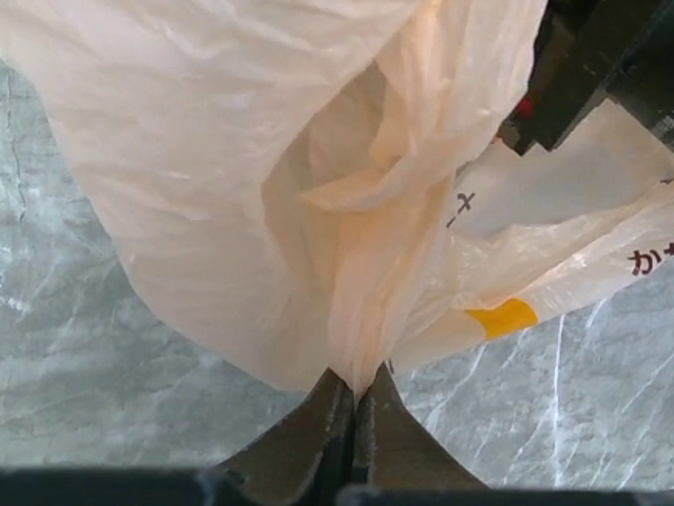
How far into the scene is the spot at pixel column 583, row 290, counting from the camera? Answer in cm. 27.0 cm
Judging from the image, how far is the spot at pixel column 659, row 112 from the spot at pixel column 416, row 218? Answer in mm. 60 mm
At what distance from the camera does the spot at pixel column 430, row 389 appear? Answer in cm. 26.3 cm
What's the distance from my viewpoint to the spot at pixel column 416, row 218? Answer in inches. 5.6 in
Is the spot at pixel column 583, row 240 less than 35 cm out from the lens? yes
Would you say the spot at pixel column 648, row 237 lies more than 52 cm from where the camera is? no
